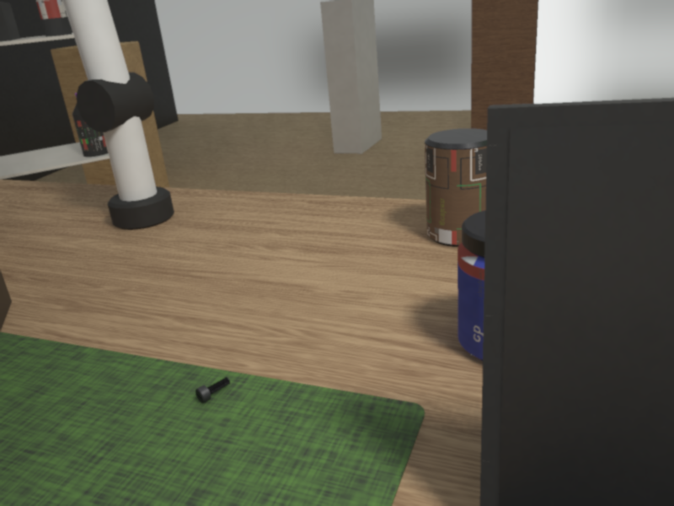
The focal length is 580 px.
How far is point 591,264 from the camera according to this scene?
0.238 m

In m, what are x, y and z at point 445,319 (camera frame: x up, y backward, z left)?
(-0.055, -0.479, -0.090)

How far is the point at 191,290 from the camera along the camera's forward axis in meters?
0.570

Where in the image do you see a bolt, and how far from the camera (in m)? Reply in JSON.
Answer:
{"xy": [209, 390], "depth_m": 0.403}

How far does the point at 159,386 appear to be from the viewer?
0.425 meters

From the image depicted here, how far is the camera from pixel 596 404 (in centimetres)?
25.4

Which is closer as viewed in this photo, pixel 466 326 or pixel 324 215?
pixel 466 326

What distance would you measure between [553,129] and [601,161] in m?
0.022

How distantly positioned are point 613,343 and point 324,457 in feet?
0.592

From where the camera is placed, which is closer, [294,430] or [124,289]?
[294,430]

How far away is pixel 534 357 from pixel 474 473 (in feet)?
0.346

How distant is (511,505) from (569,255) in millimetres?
127

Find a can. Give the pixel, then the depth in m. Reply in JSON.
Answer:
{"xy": [454, 181], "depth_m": 0.576}

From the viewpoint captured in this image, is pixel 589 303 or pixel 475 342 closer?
pixel 589 303

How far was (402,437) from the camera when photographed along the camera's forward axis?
355 millimetres

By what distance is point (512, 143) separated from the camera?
233 mm

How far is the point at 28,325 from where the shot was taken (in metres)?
0.535

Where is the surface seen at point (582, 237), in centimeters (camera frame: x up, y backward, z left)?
(0.6, -23.6, -10.0)

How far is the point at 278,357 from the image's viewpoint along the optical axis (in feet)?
1.473
